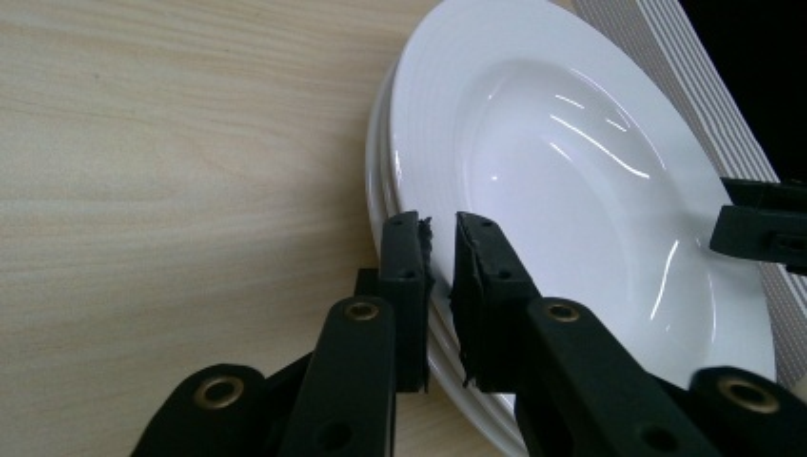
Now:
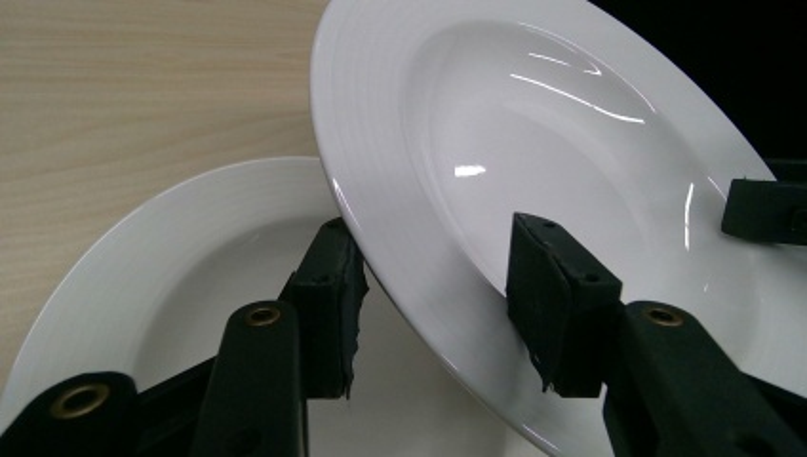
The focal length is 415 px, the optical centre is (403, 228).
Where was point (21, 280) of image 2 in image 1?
[299, 72]
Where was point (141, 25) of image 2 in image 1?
out of view
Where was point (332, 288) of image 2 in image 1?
on the gripper
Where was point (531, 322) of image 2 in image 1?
on the gripper
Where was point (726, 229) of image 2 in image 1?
moved
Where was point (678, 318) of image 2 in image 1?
on the gripper
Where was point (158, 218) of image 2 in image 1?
[453, 35]
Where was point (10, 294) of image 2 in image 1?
[292, 80]
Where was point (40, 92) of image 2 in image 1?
out of view
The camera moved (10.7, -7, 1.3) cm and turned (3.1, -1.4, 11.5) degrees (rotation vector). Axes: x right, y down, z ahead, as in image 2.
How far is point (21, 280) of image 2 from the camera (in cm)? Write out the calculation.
In image 1: (299, 72)
Lens distortion: small
Corrected for the turn = (299, 72) rotated by (-3.1, 1.4, -11.5) degrees = (285, 120)
Disparity in x = 285 - 21 = 264 px
Pixels from centre = 285 - 403 = -118 px
Depth = (focal length * move right - pixels from centre * move ahead) / disparity = (415 * 10.7 - (-118) * 1.3) / 264 = (4440.5 - (-153.4)) / 264 = 4593.9 / 264 = 17.4 cm
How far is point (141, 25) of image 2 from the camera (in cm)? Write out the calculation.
In image 1: out of view, so can't triangulate
Estimated depth ≈ 26.4 cm
